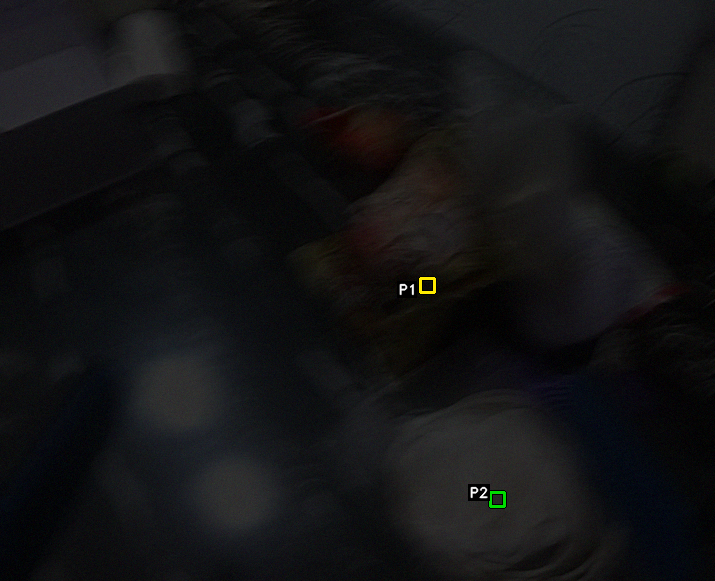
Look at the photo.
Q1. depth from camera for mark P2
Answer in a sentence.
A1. The camera is 0.163 metres from mark P2.

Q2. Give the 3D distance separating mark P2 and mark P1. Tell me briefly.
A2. ~0.079 metres

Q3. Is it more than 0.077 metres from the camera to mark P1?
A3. Yes.

